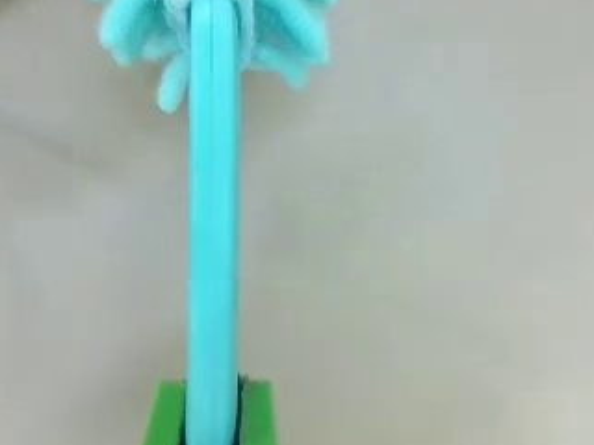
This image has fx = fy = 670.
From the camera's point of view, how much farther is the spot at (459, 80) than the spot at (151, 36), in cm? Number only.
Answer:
16.0
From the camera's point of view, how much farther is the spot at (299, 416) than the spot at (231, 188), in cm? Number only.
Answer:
17.8
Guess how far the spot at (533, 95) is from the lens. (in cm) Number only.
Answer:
30.8
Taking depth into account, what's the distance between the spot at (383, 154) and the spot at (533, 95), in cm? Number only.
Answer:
8.1
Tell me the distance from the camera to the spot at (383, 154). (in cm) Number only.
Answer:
30.5
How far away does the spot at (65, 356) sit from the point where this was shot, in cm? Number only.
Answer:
30.1
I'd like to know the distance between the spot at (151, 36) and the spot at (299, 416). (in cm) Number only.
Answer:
21.2
